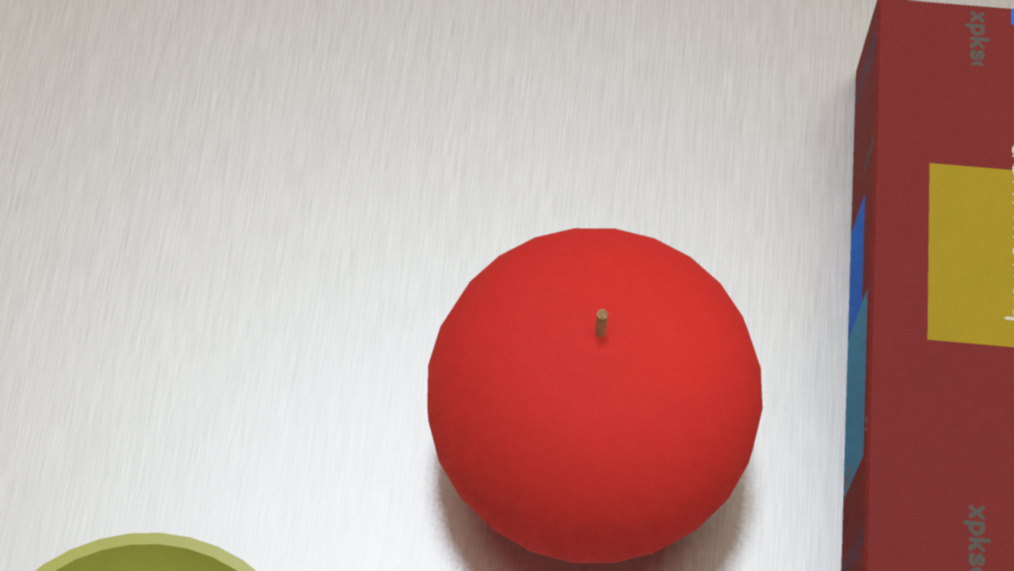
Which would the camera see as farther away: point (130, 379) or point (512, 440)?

point (130, 379)

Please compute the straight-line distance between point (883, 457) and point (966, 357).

3.5 centimetres

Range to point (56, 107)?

60.3 centimetres

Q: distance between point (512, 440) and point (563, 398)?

1.6 centimetres

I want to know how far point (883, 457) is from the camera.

51.6 centimetres

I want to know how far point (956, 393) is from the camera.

52.3 centimetres

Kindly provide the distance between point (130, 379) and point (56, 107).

8.8 centimetres

